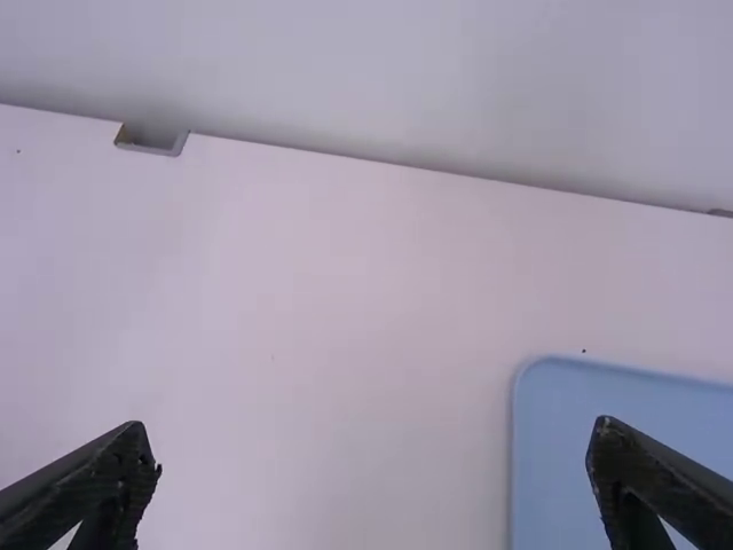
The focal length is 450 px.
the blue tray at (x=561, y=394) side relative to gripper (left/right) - right
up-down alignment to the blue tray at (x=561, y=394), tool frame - down by 158 mm
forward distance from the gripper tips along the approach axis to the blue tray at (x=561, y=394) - 204 mm
